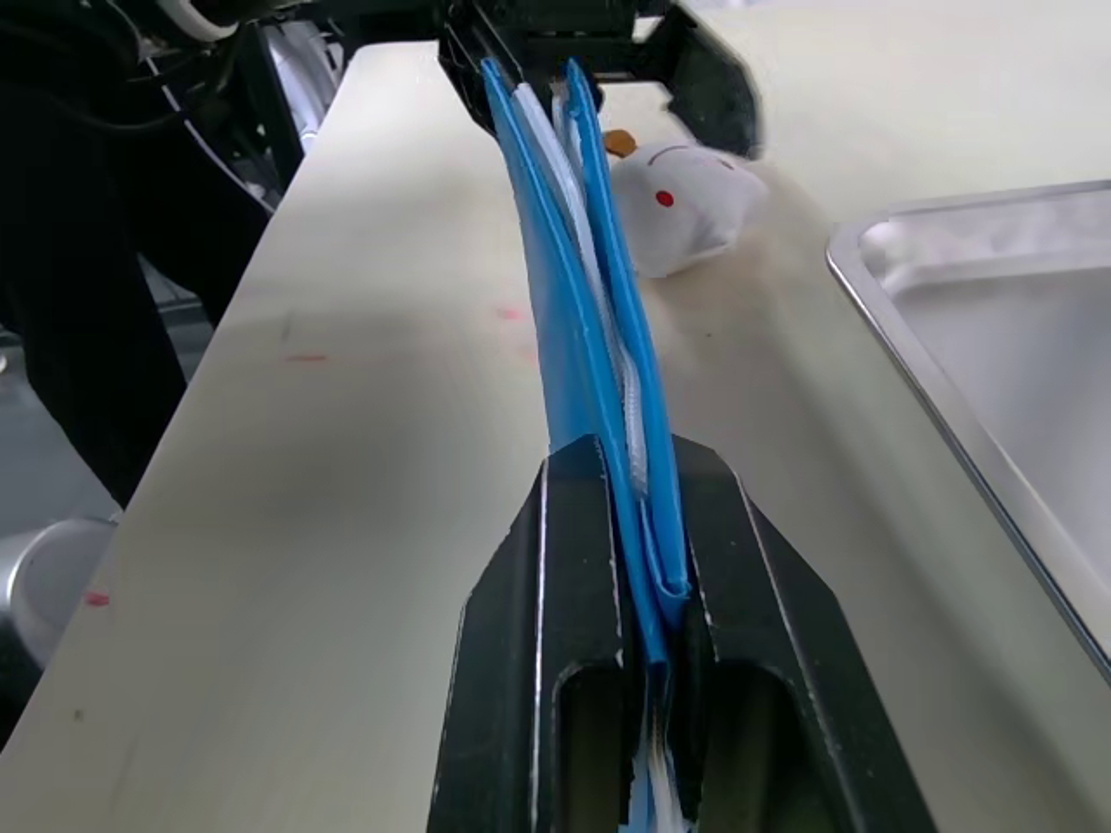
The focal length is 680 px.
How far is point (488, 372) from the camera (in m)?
0.26
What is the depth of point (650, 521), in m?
0.07
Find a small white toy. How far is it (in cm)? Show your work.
Location: (690, 196)
Endpoints: (668, 143), (713, 256)
Apparent span = sqrt((713 - 668)^2 + (256 - 143)^2) = 122 px
Physical span ≈ 4.6 cm
Depth = focal length * physical span / apparent span = 680 * 4.6 / 122 = 25.6 cm
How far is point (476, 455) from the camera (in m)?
0.22
